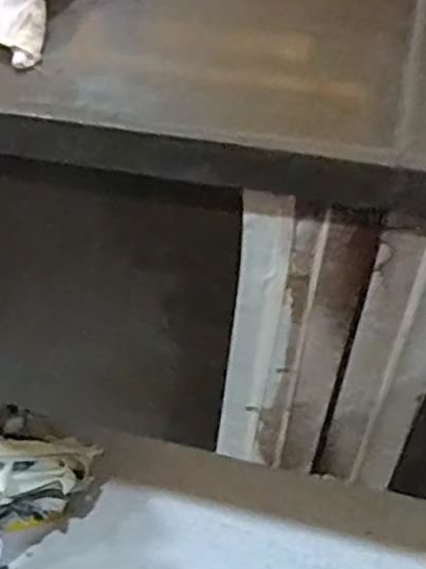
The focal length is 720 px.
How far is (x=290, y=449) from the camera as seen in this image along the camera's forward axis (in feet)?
1.17

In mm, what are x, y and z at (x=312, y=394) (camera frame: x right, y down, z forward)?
(45, 50, 324)

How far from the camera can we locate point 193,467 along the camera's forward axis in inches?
40.04

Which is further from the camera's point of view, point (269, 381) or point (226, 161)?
point (269, 381)

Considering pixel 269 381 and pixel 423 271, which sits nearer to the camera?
pixel 423 271

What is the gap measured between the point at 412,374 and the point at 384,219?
8.3 centimetres

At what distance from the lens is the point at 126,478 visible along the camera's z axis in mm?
1015

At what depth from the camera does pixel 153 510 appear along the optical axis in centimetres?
98.8

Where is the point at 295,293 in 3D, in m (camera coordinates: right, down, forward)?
(0.032, 0.004, 0.282)

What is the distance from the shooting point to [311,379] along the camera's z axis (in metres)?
0.32

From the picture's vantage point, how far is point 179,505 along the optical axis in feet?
3.27

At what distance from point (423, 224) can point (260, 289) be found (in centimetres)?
6.9

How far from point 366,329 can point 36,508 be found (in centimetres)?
74.2

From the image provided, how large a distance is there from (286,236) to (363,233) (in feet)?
0.09

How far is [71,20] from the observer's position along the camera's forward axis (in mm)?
294

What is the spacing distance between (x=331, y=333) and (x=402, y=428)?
6.6cm

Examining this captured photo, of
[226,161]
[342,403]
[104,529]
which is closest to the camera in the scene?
[226,161]

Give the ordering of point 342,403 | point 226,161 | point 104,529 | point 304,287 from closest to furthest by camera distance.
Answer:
point 226,161, point 304,287, point 342,403, point 104,529

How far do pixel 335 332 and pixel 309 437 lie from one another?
7.8 centimetres

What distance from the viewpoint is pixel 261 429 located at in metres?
0.35

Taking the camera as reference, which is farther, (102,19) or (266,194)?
(102,19)

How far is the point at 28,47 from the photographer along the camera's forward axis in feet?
0.86

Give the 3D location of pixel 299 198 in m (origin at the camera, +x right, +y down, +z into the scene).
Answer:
(0.029, -0.029, 0.250)
